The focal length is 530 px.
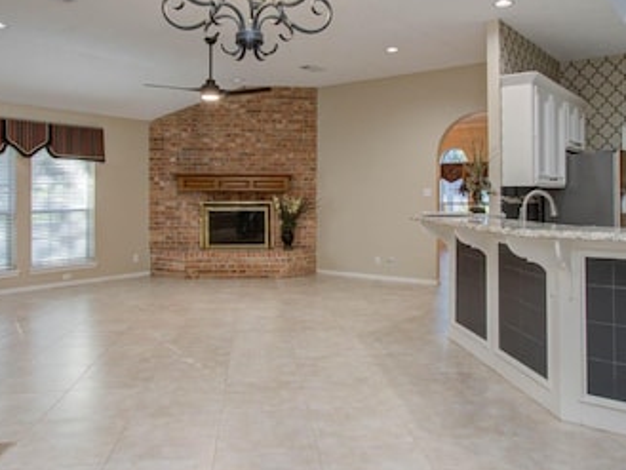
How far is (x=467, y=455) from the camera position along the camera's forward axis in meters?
2.57

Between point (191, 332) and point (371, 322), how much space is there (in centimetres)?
170

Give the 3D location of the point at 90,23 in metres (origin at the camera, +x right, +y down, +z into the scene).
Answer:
(-2.06, -1.97, 4.83)

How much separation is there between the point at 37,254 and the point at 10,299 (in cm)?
90

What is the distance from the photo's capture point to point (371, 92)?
7520mm

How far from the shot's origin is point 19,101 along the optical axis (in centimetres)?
670

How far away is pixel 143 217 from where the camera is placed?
843 cm

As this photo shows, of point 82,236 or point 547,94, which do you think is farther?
point 82,236

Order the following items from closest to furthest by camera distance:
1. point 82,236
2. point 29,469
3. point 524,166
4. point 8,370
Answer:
point 29,469 < point 8,370 < point 524,166 < point 82,236

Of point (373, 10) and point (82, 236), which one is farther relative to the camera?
point (82, 236)

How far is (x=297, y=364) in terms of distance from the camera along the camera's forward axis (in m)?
3.97

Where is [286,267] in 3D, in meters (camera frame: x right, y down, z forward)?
(-0.39, 0.46, 7.94)

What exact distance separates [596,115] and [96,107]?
650 cm

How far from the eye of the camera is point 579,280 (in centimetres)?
281

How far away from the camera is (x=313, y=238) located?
821cm

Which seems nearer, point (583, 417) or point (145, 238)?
point (583, 417)

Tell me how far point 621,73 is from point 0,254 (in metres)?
7.86

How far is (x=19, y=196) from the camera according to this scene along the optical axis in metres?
6.98

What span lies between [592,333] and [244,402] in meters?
1.98

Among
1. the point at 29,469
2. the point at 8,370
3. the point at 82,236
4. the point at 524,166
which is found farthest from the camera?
the point at 82,236

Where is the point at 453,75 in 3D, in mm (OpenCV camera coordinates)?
(1850, -2105, 6806)

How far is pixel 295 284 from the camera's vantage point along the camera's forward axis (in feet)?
24.2

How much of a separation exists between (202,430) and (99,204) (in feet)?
18.9
